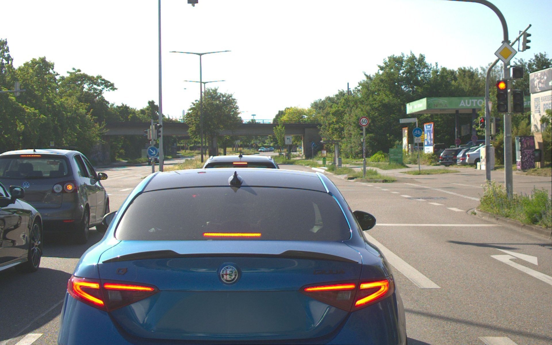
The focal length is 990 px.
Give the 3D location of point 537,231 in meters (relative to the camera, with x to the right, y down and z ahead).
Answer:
(5.23, 1.24, 19.54)

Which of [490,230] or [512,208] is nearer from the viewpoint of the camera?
[490,230]

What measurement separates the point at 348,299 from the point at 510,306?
5.90m

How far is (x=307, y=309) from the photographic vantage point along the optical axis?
4670mm

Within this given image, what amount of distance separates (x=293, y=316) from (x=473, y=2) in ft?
69.9

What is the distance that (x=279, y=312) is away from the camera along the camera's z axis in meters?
4.63

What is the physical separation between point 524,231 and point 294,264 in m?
16.1

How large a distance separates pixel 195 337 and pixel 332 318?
0.64 meters

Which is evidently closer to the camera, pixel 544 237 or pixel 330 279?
pixel 330 279

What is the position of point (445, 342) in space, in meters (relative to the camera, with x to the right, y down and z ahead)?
(1.41, 1.42, 8.11)

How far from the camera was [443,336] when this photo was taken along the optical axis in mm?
8319

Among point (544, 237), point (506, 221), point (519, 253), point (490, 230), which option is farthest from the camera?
point (506, 221)

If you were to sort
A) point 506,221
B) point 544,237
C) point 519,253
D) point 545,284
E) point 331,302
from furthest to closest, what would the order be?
point 506,221 > point 544,237 > point 519,253 > point 545,284 > point 331,302

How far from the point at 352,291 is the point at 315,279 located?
0.19 m

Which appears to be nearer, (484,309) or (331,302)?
(331,302)

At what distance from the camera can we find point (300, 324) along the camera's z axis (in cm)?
464

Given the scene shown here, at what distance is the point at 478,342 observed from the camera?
8092mm

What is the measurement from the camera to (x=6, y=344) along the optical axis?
7.82 metres

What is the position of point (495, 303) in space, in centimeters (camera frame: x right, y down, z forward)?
(232, 140, 1034)

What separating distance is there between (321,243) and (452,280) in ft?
24.9

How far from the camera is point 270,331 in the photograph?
15.0 feet

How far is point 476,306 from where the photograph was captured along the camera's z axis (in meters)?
10.0

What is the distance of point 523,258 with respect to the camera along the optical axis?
48.4ft
